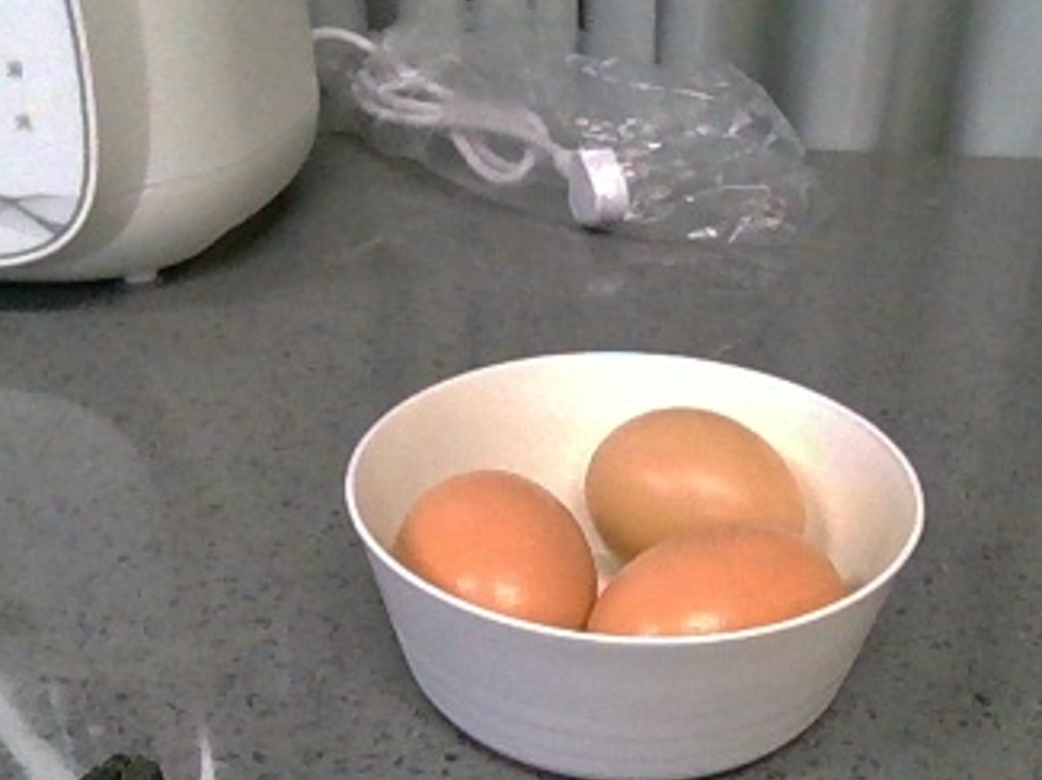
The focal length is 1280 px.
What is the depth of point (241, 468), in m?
0.362
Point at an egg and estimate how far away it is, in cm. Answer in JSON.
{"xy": [484, 535], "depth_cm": 25.7}
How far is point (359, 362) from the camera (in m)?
0.426
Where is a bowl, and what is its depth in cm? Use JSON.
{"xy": [583, 704], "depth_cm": 23.2}
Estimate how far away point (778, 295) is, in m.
0.488
